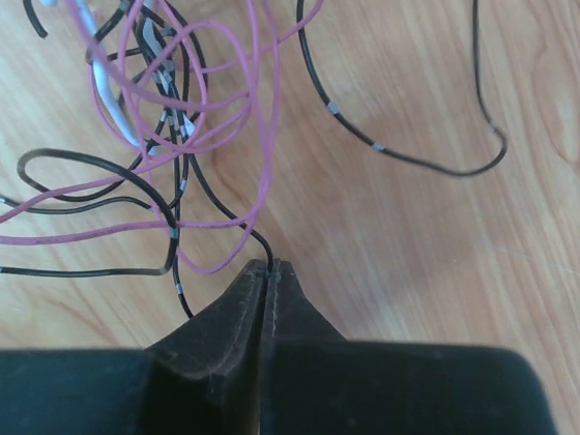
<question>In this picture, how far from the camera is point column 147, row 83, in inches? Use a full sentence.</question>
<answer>The distance between the lens and point column 147, row 83 is 5.0 inches.</answer>
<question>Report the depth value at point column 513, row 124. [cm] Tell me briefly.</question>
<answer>The depth of point column 513, row 124 is 15.3 centimetres.</answer>
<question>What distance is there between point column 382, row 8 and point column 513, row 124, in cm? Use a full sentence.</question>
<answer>In the real scene, point column 382, row 8 and point column 513, row 124 are separated by 6.1 centimetres, point to point.</answer>
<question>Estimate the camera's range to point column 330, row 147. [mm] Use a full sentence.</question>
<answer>From the lens, point column 330, row 147 is about 143 millimetres away.</answer>
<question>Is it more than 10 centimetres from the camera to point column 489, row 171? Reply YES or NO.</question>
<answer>YES</answer>
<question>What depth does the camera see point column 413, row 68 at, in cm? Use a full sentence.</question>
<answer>From the lens, point column 413, row 68 is about 14.0 centimetres away.</answer>
